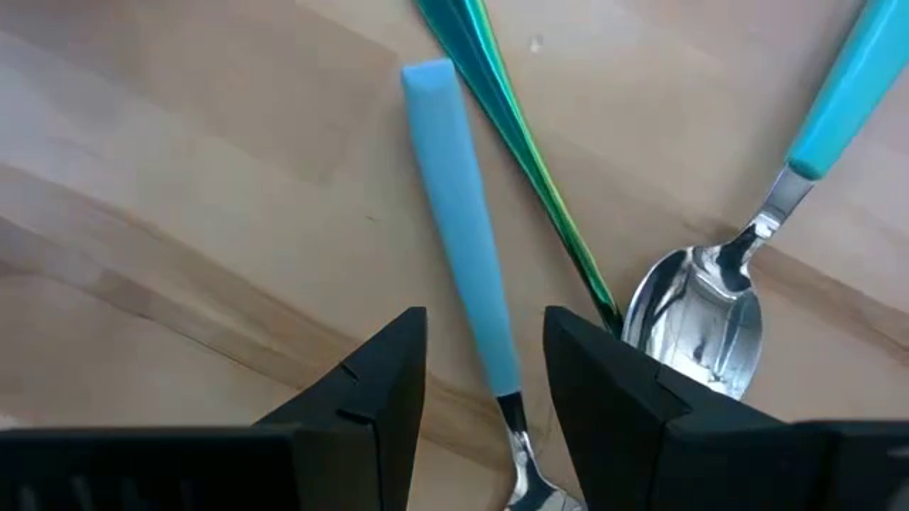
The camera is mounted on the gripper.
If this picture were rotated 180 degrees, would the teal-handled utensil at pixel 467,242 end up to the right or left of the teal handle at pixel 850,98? Right.
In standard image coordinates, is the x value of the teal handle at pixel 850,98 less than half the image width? No.
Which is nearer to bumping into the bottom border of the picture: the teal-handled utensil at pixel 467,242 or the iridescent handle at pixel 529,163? The teal-handled utensil.
